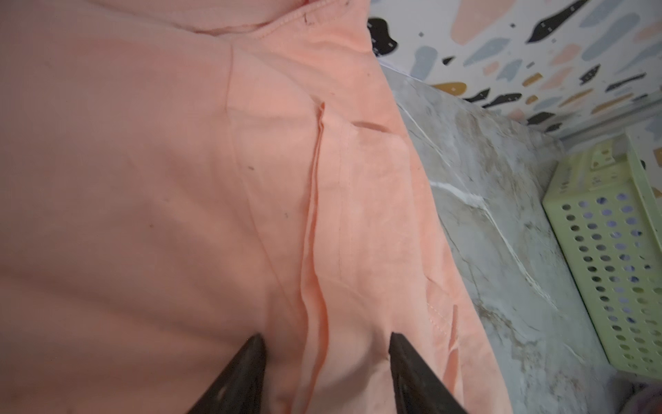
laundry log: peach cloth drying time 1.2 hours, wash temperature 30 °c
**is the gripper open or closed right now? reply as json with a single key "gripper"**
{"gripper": "open"}

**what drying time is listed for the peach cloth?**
the listed drying time is 1.2 hours.

**what depth is the peach tee at (143, 180) at
Report lengths in inches. Tell me briefly.**
That's 3.5 inches.

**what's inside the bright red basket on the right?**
the basket is pale green, not red, and its contents aren't clear from here

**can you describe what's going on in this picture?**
a piece of peach fabric, which looks like a garment, is spread out with some folds and creases over a grey marbled surface. two dark gripper fingertips show at the bottom edge, close to the cloth. there's also a basket with round holes on the right and a speckled terrazzo-style pattern at the top right.

